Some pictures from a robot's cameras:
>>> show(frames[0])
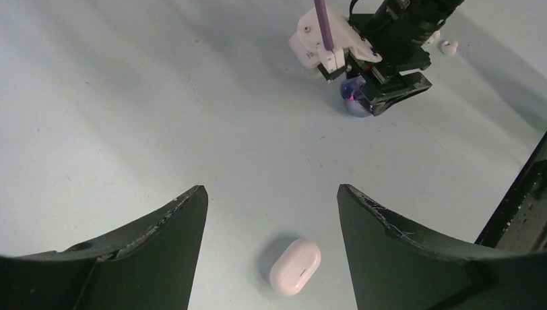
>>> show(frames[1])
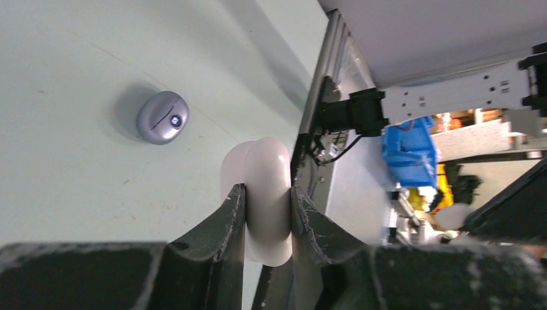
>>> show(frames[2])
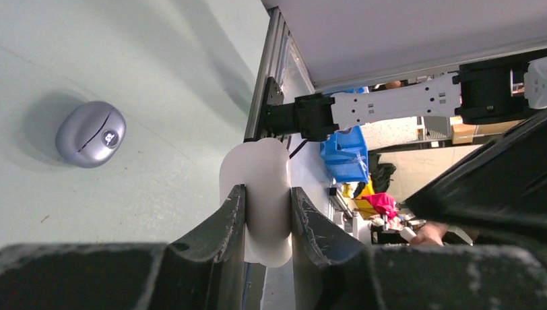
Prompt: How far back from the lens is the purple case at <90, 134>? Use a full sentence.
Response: The camera sees the purple case at <90, 134> at a depth of 0.248 m.

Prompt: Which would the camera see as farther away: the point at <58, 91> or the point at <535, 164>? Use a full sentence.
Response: Of the pair the point at <58, 91> and the point at <535, 164>, the one farther out is the point at <58, 91>.

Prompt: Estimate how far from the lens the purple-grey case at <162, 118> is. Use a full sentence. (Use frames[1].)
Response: The purple-grey case at <162, 118> lies at roughly 0.310 m from the camera.

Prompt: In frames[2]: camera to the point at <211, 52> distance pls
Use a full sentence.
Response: Looking through the camera, the point at <211, 52> is about 0.458 m away.

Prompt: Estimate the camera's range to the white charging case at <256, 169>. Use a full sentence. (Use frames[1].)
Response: Relative to the camera, the white charging case at <256, 169> sits at a depth of 0.141 m.

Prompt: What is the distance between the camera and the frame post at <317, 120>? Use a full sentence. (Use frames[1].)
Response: Along the camera's viewing axis, the frame post at <317, 120> is 0.590 m out.

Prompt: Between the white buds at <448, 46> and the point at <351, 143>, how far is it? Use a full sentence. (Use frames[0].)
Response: From the point at <351, 143> to the white buds at <448, 46> it is 0.234 m.

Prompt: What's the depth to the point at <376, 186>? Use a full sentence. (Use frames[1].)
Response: The range from the camera to the point at <376, 186> is 0.835 m.

